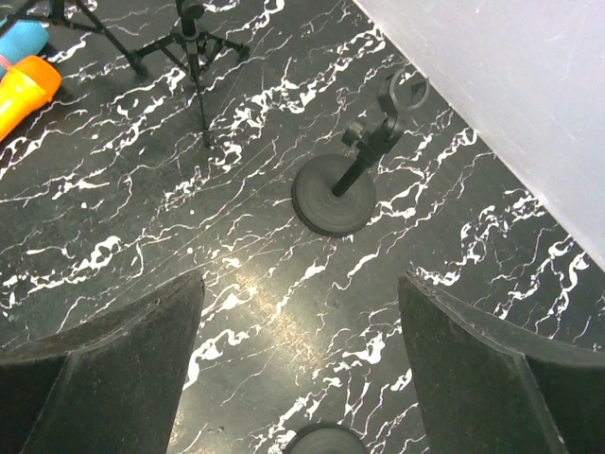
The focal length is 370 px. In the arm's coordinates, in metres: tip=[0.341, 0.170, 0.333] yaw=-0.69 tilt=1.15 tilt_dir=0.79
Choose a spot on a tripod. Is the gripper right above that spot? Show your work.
Tripod: at (196, 42)
Where the gripper would land: (251, 318)
Offset right in the image ≈ -0.081 m
Offset up in the image ≈ 0.302 m
Image right, in the arm's axes = (cos(yaw), sin(yaw)) = (cos(-0.69), sin(-0.69)) = (0.771, -0.637)
Image up, in the arm's axes = (-sin(yaw), cos(yaw)) = (0.637, 0.771)
Move = offset right · image right + offset up · image up = -0.081 · (0.771, -0.637) + 0.302 · (0.637, 0.771) = (0.130, 0.284) m
Goal = tip + move = (0.341, 0.170) + (0.130, 0.284) = (0.471, 0.454) m
Length of the move = √(0.130² + 0.284²) = 0.312 m
Lined up (within 0.02 m)? 0.312 ≥ 0.02, so no
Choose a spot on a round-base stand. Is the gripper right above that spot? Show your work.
Round-base stand: at (333, 217)
Where the gripper would land: (251, 318)
Offset right in the image ≈ 0.100 m
Offset up in the image ≈ 0.128 m
Image right, in the arm's axes = (cos(yaw), sin(yaw)) = (cos(-0.69), sin(-0.69)) = (0.771, -0.637)
Image up, in the arm's axes = (-sin(yaw), cos(yaw)) = (0.637, 0.771)
Move = offset right · image right + offset up · image up = 0.100 · (0.771, -0.637) + 0.128 · (0.637, 0.771) = (0.159, 0.035) m
Goal = tip + move = (0.341, 0.170) + (0.159, 0.035) = (0.500, 0.205) m
Length of the move = √(0.159² + 0.035²) = 0.163 m
Lined up (within 0.02 m)? 0.163 ≥ 0.02, so no
